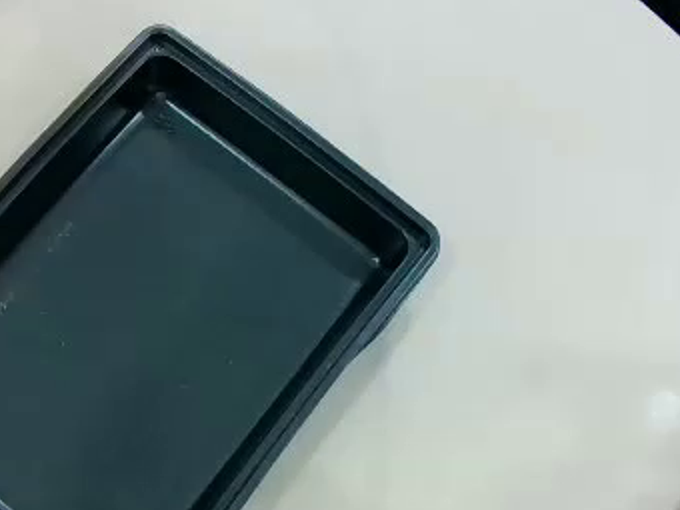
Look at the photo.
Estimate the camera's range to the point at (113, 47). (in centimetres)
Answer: 28.7
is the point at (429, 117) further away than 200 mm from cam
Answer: Yep
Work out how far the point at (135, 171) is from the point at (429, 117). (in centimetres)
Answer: 12.7
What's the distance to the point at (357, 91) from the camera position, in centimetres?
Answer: 30.4
